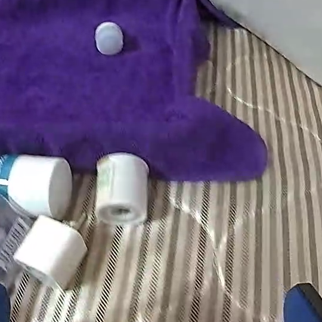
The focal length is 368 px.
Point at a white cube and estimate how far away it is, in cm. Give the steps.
Position in the image: (50, 252)
Edges: (26, 235), (79, 268)
Size in the image = sqrt((79 - 26)^2 + (268 - 235)^2) = 62 px
Actual size: about 3.3 cm
Distance from the camera = focal length * actual size / size in the image = 368 * 3.3 / 62 = 19.6 cm
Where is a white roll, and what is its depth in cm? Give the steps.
Position in the image: (121, 186)
Edges: (120, 224), (123, 153)
Size in the image = sqrt((123 - 120)^2 + (224 - 153)^2) = 71 px
Actual size: about 3.9 cm
Distance from the camera = focal length * actual size / size in the image = 368 * 3.9 / 71 = 20.2 cm
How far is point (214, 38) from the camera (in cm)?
31.4
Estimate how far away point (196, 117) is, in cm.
20.1
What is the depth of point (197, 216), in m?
0.209
